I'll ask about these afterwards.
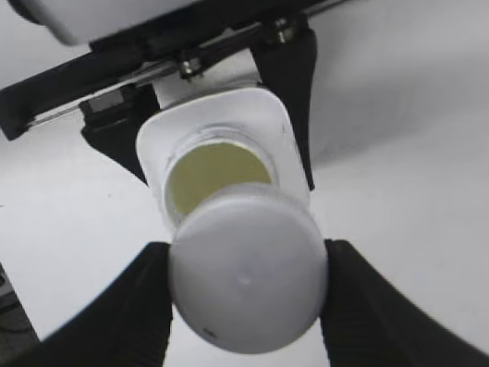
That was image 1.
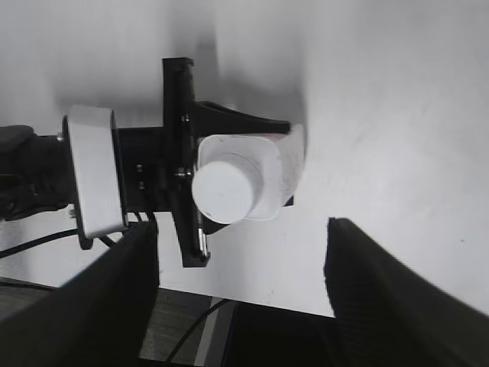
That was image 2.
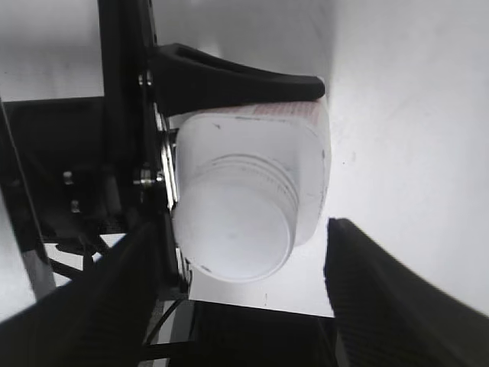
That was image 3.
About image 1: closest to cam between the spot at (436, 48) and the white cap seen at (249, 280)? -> the white cap seen at (249, 280)
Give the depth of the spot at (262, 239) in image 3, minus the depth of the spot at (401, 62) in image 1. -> -5.1 inches
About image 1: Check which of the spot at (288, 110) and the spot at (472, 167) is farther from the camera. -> the spot at (472, 167)
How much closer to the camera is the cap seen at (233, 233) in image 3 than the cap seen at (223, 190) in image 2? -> 3.9 inches
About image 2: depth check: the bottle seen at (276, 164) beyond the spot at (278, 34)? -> no
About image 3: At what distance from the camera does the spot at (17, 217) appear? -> around 3.8 inches
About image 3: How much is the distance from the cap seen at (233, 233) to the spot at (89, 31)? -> around 6.8 inches
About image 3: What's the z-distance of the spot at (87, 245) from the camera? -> around 6.7 inches
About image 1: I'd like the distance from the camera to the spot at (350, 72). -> around 9.6 inches
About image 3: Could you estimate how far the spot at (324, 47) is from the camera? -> around 8.0 inches
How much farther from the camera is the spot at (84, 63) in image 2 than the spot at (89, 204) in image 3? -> 8.8 inches
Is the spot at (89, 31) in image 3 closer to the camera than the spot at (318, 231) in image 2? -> yes
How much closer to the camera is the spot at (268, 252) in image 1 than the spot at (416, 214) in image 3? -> 5.6 inches
